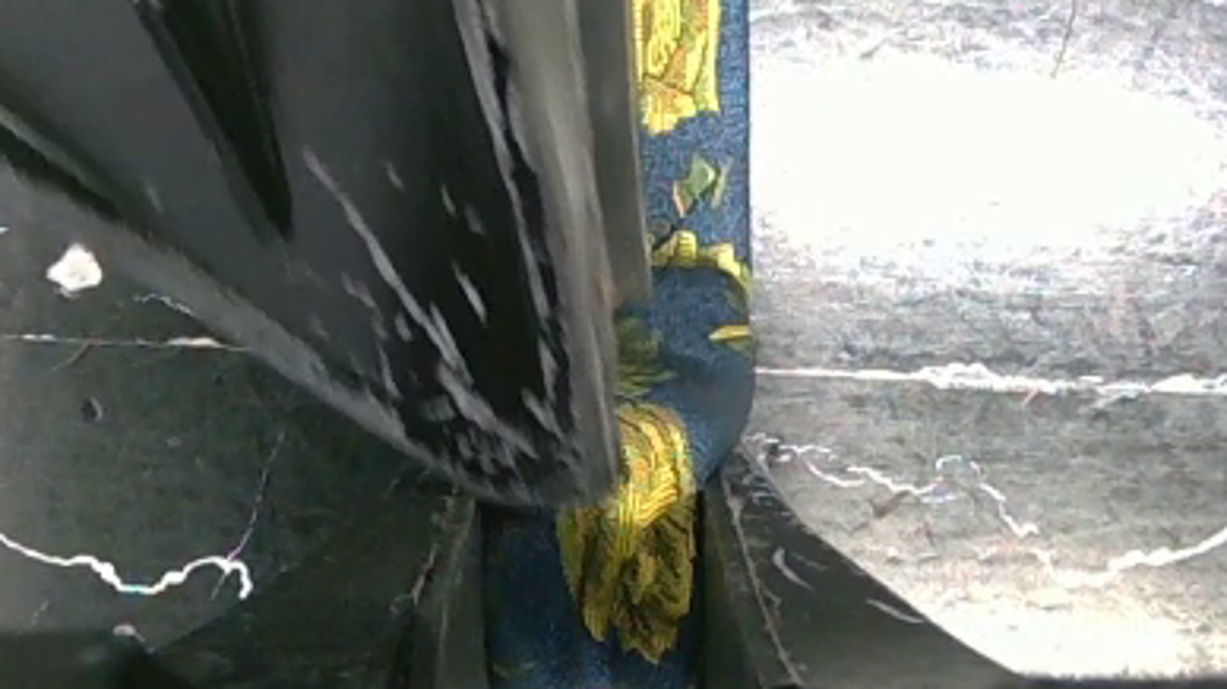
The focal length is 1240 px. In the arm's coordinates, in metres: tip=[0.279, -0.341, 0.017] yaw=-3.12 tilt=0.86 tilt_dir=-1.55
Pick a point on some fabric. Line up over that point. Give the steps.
Fabric: at (589, 583)
Where the gripper would land: (608, 452)
Gap right in the image: about -0.002 m
Gap up in the image: about -0.011 m
Image right, in the arm's axes = (cos(yaw), sin(yaw)) = (cos(-3.12), sin(-3.12)) = (-1.000, -0.022)
Image up, in the arm's axes = (-sin(yaw), cos(yaw)) = (0.022, -1.000)
Move = gap right * image right + gap up * image up = -0.002 * (-1.000, -0.022) + (-0.011) * (0.022, -1.000) = (0.002, 0.011) m
Target = tip + move = (0.279, -0.341) + (0.002, 0.011) = (0.281, -0.330) m
Distance to move = sqrt(0.002^2 + 0.011^2) = 0.011 m
Lined up already (within 0.02 m)? 0.011 < 0.02, so yes
